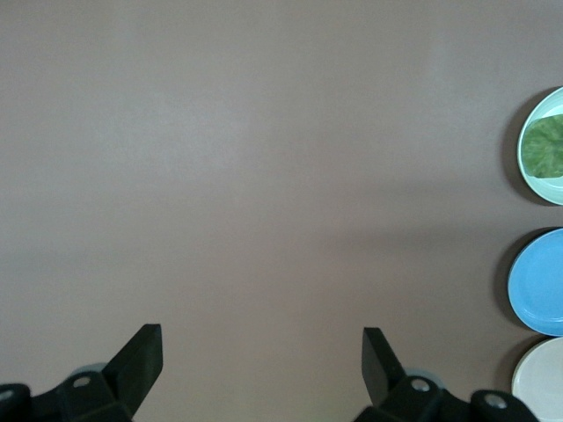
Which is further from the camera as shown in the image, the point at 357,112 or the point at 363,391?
the point at 363,391

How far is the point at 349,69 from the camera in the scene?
22.32 inches

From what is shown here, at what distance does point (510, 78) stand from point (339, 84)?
282 millimetres

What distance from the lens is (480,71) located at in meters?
0.560

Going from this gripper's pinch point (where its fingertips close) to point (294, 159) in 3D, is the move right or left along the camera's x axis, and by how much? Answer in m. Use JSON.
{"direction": "right", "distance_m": 0.028}

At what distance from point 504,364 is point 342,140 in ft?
1.691

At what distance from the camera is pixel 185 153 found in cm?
59.9

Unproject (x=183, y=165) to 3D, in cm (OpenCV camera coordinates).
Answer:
(-17.8, -8.7, 60.2)

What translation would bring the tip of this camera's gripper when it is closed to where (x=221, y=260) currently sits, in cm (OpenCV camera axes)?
(-10.5, 2.2, 46.2)

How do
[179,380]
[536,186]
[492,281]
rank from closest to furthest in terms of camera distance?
[536,186] → [492,281] → [179,380]

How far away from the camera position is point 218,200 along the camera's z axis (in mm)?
609

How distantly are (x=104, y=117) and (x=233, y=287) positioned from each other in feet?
1.248

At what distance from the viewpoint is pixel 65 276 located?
64.2 centimetres

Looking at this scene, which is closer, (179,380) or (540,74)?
(540,74)

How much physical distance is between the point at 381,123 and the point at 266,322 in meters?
0.414

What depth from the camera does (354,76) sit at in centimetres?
56.8

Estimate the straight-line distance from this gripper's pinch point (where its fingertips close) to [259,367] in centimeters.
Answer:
54.6

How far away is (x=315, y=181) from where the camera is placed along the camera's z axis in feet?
1.953

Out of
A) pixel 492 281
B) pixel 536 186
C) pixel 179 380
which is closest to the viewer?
pixel 536 186

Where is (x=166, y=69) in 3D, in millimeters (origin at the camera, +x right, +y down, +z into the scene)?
(-200, -248, 577)

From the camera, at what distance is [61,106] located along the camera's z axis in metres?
0.593

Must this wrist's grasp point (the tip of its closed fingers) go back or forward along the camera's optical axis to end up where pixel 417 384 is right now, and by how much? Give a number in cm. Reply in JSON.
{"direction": "back", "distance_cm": 5.9}

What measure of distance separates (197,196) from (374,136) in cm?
32.6

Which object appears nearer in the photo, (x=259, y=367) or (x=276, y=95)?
(x=276, y=95)

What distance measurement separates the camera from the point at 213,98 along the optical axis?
1.910ft

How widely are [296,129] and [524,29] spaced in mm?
400

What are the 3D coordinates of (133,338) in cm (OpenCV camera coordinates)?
(-6.2, 5.1, 14.0)
